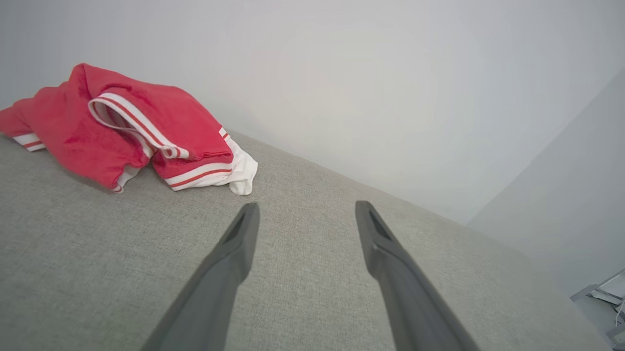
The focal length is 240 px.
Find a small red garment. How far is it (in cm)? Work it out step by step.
Location: (109, 120)
Opposite edges: (104, 186), (132, 79)
Size in pixels = √((132 - 104)² + (186 - 79)²) = 111 px
True size ≈ 10.3 cm
Distance = focal length · true size / size in pixels = 240 · 10.3 / 111 = 22.3 cm
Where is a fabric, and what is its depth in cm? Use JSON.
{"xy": [103, 252], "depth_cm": 18.4}
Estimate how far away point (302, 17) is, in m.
0.464
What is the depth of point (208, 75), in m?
0.516
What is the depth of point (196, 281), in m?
0.063
